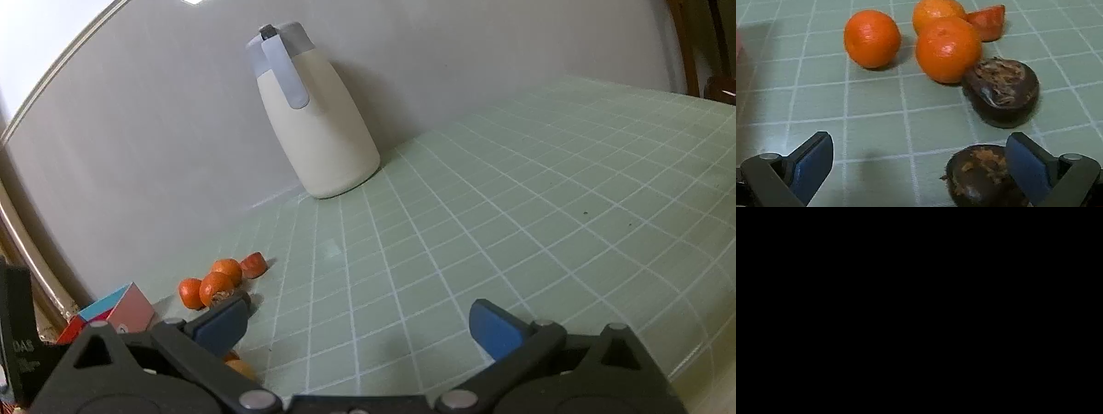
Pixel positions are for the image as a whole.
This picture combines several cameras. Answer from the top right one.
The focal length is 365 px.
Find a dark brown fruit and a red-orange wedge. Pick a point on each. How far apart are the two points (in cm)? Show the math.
Dark brown fruit: at (982, 185), depth: about 14.3 cm
Red-orange wedge: at (989, 22), depth: about 26.4 cm
Gap in the image plane: about 8.1 cm
Depth gap = 26.4 - 14.3 = 12.1 cm
Distance = sqrt(gap in the image plane^2 + depth gap^2) = sqrt(8.1^2 + 12.1^2) = 14.6 cm
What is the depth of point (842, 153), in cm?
19.4
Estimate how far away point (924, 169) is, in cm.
18.4
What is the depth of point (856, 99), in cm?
22.9
